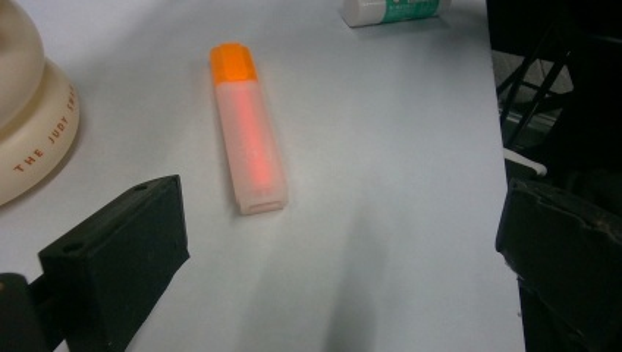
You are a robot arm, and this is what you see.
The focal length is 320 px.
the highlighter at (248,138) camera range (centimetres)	16.4
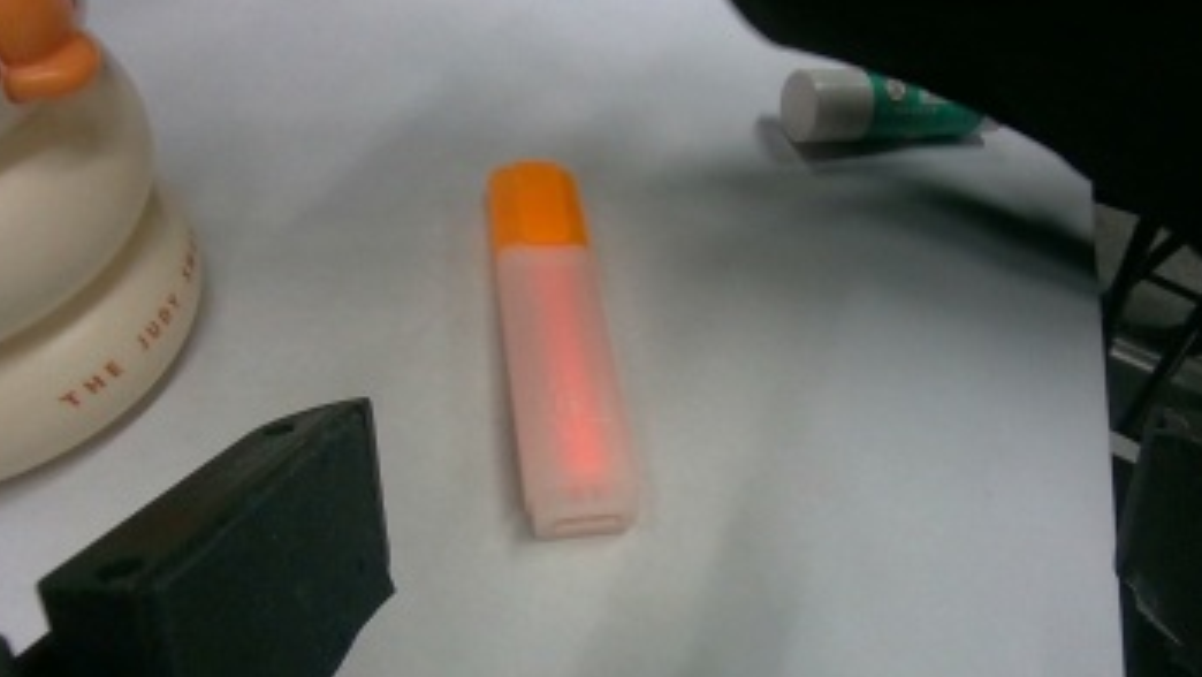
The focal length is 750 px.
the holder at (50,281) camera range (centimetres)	12.9
